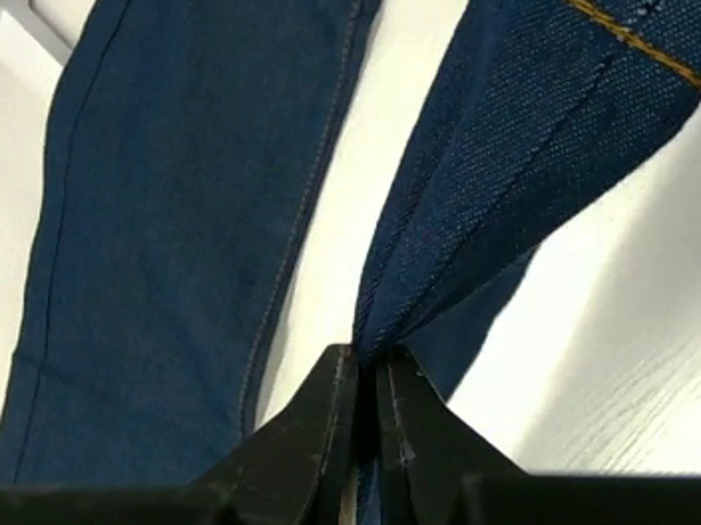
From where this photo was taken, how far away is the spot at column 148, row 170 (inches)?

17.8 in or so.

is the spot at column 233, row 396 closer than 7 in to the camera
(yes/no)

no

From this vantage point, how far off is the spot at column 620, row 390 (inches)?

Around 14.5 in.

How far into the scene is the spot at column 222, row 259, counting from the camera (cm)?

44.4 cm or so.

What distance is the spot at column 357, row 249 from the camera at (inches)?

Roughly 16.2 in.

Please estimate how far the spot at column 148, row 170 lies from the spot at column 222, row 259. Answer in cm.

I'd say 6.8 cm.

